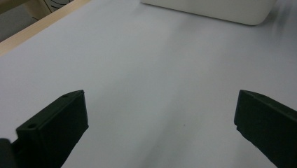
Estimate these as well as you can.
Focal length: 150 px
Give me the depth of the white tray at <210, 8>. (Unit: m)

0.291 metres from the camera.

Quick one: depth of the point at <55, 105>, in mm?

Close to 71 millimetres.

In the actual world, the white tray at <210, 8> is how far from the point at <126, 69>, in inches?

approx 7.9 inches

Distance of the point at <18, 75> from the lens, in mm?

256 millimetres from the camera.

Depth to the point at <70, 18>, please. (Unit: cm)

Somewhere near 36.0 centimetres.

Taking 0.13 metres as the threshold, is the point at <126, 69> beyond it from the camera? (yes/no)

yes

